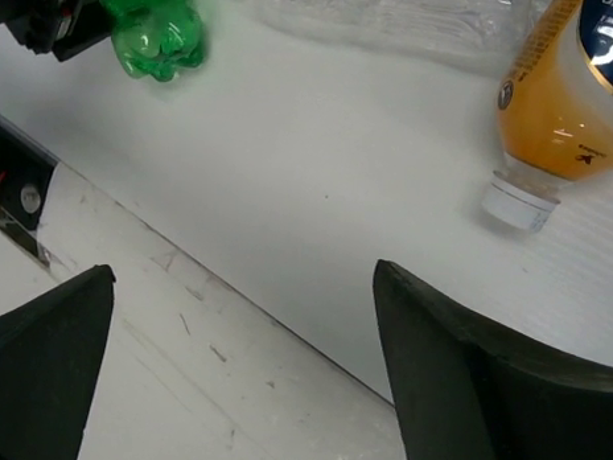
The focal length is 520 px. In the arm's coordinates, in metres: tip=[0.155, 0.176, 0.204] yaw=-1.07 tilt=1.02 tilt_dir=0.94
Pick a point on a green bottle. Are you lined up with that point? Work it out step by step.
Green bottle: at (157, 32)
Going straight down, the gripper lands at: (434, 238)
Gap right in the picture ≈ -0.165 m
Gap up in the picture ≈ 0.137 m
Picture right, in the arm's axes = (cos(yaw), sin(yaw)) = (cos(-1.07), sin(-1.07)) = (0.480, -0.877)
Picture up, in the arm's axes = (-sin(yaw), cos(yaw)) = (0.877, 0.480)
Move = gap right × picture right + gap up × picture up = -0.165 × (0.480, -0.877) + 0.137 × (0.877, 0.480) = (0.041, 0.210) m
New position = tip + move = (0.155, 0.176) + (0.041, 0.210) = (0.196, 0.386) m
Distance to move = √(0.041² + 0.210²) = 0.214 m
Lined up (within 0.02 m)? 0.214 ≥ 0.02, so no
